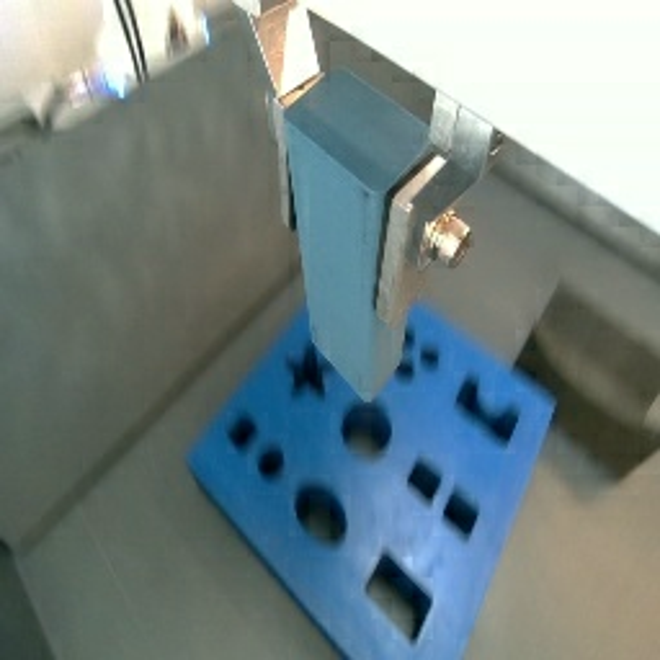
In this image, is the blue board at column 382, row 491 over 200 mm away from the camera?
Yes.

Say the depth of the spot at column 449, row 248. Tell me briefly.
Close to 111 mm.

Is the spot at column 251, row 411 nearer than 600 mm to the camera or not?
Yes.

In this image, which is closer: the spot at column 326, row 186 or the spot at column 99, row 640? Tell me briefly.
The spot at column 326, row 186 is in front.

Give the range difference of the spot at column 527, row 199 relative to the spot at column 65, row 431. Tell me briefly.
Depth difference is 196 mm.

